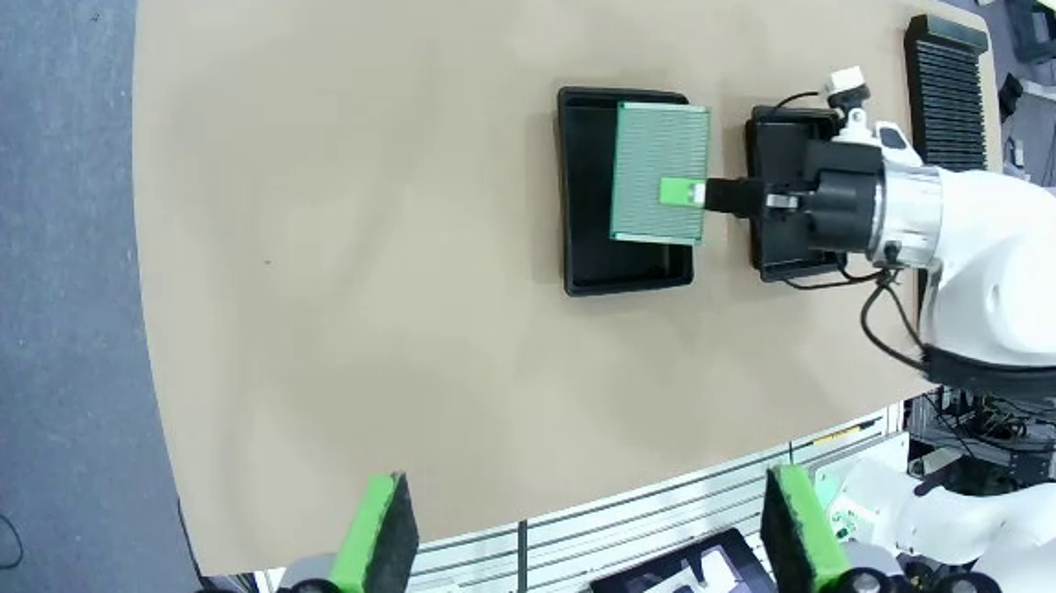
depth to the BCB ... 21.7 in
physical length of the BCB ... 4.7 in
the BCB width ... 3.1 in
